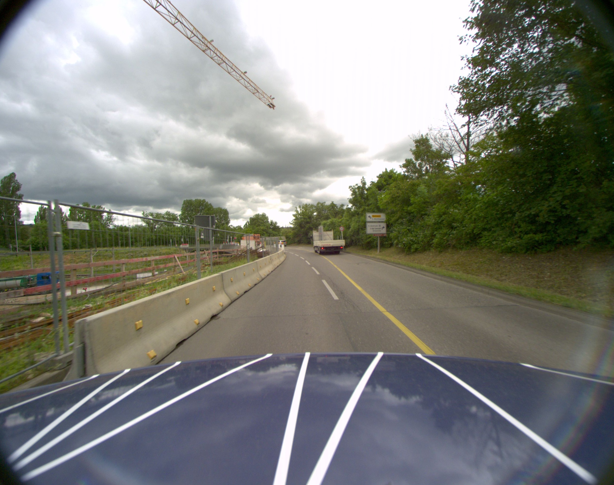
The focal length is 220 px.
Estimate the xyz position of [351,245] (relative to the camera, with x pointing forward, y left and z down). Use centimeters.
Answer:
(2953, -599, 15)

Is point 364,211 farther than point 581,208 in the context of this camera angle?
Yes

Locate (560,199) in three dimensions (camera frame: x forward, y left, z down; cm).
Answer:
(567, -662, -119)

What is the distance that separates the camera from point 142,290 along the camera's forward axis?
8483 millimetres

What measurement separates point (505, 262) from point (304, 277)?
25.1ft

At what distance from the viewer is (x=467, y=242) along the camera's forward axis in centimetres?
1004

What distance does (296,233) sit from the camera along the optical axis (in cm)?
5675

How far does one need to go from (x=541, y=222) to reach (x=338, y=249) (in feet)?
52.2

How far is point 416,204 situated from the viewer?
570 inches

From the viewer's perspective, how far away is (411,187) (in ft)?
51.6

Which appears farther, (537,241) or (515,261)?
(515,261)

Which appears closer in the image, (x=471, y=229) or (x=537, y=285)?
(x=537, y=285)

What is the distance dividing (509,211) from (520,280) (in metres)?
2.63

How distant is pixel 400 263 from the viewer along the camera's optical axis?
506 inches

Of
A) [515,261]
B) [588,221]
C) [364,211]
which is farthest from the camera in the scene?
[364,211]

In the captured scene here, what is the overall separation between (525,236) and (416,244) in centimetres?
675

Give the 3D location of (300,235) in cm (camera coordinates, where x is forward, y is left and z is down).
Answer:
(5504, 209, -234)

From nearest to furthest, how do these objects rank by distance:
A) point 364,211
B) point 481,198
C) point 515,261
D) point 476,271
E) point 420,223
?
point 515,261 < point 476,271 < point 481,198 < point 420,223 < point 364,211

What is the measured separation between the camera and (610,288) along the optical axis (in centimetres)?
475

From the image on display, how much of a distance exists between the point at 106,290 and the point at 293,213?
47.4m

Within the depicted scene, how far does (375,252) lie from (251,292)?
15.1 meters

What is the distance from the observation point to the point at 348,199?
3007 cm

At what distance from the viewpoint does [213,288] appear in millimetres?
5171
